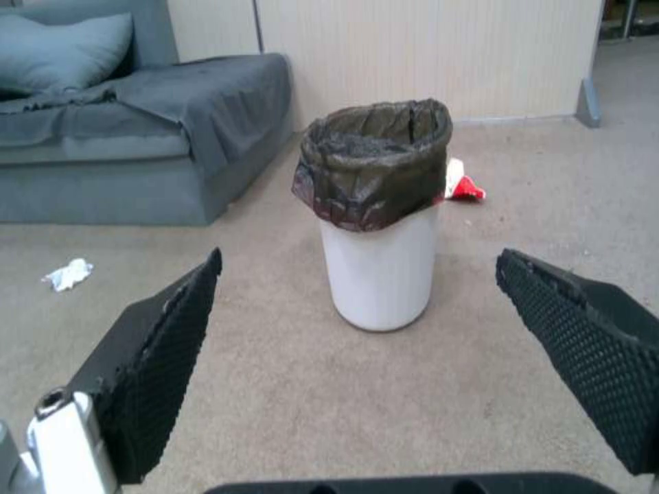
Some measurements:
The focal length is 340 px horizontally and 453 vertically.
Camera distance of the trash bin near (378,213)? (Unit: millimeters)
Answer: 482 millimeters.
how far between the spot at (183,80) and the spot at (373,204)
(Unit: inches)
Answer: Somewhere around 33.9 inches.
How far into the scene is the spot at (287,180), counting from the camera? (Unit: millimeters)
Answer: That's 1220 millimeters.
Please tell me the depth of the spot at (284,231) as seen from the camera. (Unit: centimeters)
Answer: Somewhere near 92.7 centimeters.
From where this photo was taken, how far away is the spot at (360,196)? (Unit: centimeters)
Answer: I'd estimate 47.9 centimeters.
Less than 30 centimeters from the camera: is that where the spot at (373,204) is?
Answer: No.
